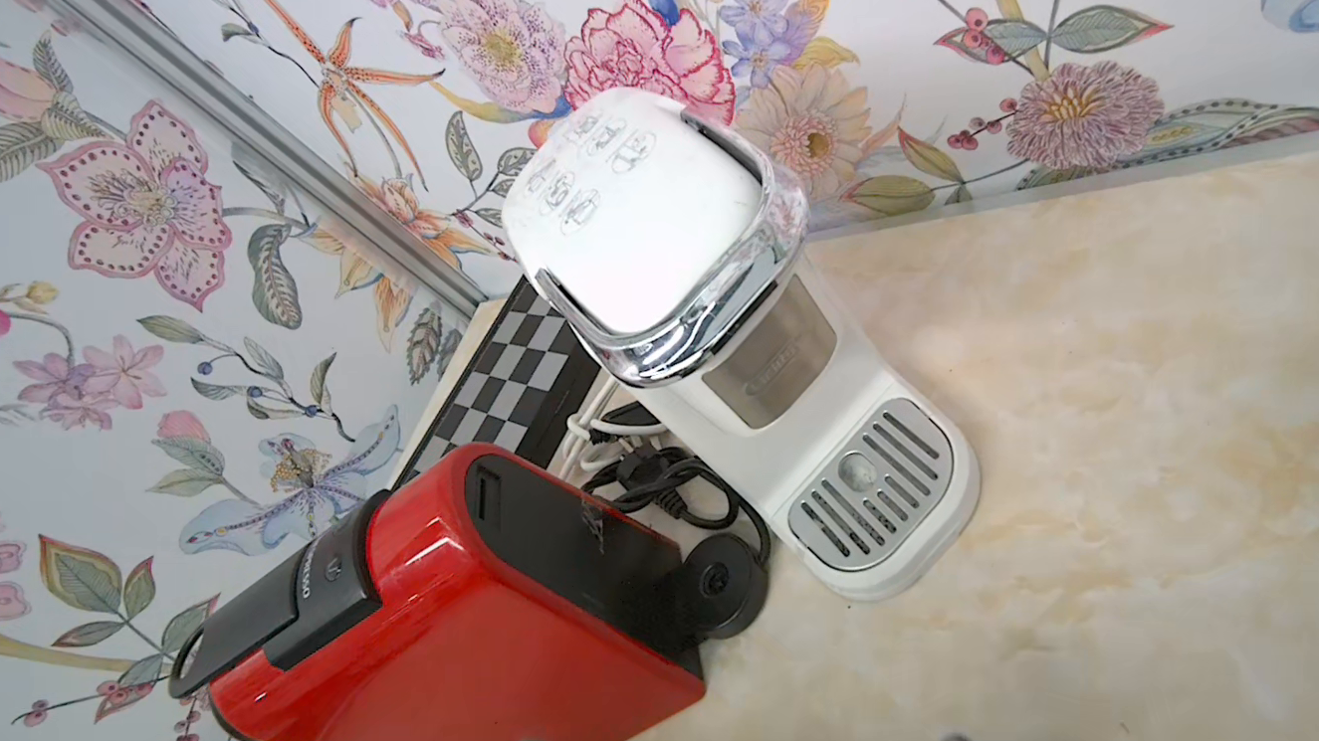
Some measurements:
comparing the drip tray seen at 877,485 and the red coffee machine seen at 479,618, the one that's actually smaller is the drip tray.
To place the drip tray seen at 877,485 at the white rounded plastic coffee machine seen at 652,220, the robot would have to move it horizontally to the left in the image.
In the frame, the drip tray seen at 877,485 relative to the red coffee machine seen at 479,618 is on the right.
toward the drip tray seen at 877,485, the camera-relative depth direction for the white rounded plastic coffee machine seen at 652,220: farther
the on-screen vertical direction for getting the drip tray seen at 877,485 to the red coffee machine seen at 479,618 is down
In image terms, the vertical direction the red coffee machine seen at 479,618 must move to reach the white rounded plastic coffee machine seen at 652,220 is up.
